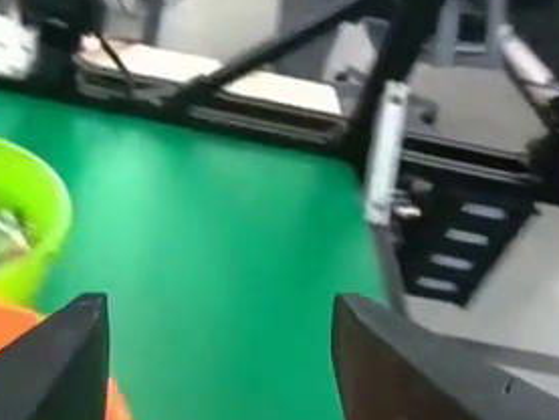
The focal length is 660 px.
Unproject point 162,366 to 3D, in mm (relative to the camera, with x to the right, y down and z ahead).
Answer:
(-90, 119, 488)

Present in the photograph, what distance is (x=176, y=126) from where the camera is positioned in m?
0.743

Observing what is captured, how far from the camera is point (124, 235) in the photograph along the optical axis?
1.907ft

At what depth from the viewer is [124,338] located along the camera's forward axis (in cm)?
49.6

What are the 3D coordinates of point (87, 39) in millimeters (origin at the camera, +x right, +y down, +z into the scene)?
(-238, -211, 784)

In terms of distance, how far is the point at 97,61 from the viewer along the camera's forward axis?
0.753 m

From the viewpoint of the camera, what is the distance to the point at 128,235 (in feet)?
1.913

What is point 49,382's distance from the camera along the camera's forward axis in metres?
0.070

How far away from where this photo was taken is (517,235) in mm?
860

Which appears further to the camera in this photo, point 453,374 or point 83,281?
point 83,281

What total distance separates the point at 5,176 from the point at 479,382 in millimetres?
444

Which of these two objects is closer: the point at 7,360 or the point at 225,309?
the point at 7,360

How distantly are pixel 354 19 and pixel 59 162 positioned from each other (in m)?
0.333

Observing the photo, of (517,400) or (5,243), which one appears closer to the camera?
(517,400)

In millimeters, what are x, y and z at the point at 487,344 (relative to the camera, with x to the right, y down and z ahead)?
(576, 381, 1972)

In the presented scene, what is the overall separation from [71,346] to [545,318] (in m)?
2.240

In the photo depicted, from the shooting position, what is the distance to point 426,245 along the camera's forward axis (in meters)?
0.856

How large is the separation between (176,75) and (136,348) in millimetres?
413

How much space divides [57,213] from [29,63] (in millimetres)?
353

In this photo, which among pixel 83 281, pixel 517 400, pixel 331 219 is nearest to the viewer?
pixel 517 400

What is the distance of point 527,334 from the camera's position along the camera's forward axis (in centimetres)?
205.5

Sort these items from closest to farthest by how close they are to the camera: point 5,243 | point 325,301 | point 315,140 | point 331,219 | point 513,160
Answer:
point 5,243
point 325,301
point 331,219
point 315,140
point 513,160

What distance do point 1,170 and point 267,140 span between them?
0.366 metres
